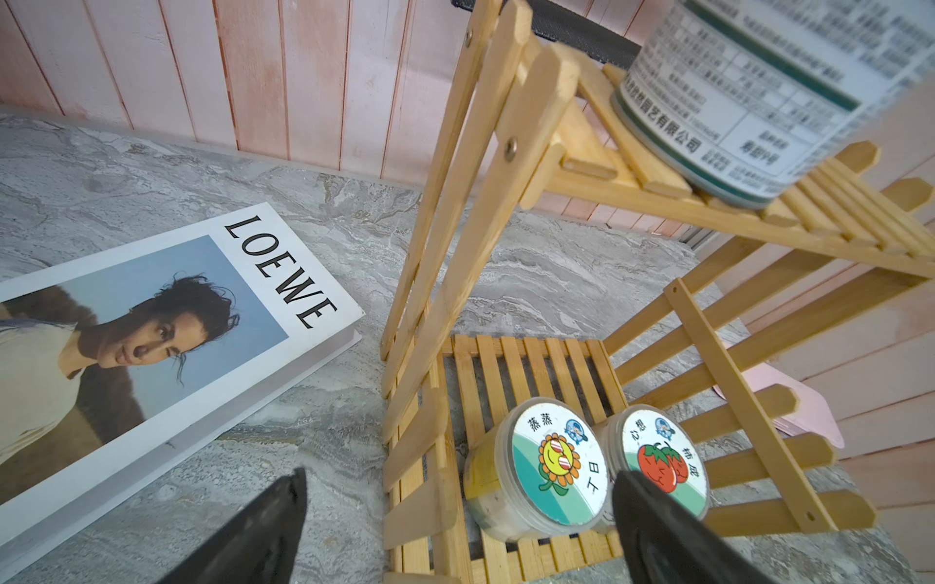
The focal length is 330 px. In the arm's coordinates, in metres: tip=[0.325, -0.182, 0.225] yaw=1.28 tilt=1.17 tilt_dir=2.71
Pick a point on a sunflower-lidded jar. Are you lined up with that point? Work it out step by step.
Sunflower-lidded jar: pixel (537, 481)
Going straight down, the gripper lands at: (372, 543)
Offset right in the picture ~ 0.087 m
Offset up in the picture ~ 0.026 m
Picture right, in the arm's axes = (cos(yaw), sin(yaw)) = (cos(1.28), sin(1.28)) = (0.287, 0.958)
Picture up, in the arm's axes = (-sin(yaw), cos(yaw)) = (-0.958, 0.287)
Move = offset right * picture right + offset up * picture up = 0.087 * (0.287, 0.958) + 0.026 * (-0.958, 0.287) = (0.000, 0.091) m
Goal = tip + move = (0.325, -0.182) + (0.000, 0.091) = (0.325, -0.091) m
Length of the move = sqrt(0.000**2 + 0.091**2) = 0.091 m
Lined up (within 0.02 m)? 0.091 >= 0.02, so no
